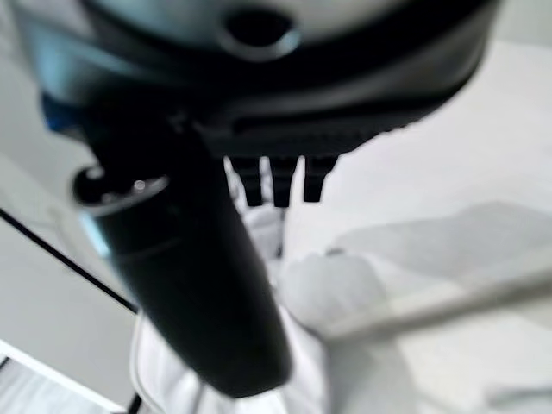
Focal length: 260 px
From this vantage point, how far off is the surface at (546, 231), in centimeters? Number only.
14
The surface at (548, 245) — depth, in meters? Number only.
0.13
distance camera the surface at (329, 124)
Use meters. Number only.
0.06
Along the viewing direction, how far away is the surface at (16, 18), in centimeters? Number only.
4
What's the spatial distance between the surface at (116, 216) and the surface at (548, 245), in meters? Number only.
0.19
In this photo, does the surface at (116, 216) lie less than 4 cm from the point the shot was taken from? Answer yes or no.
No.
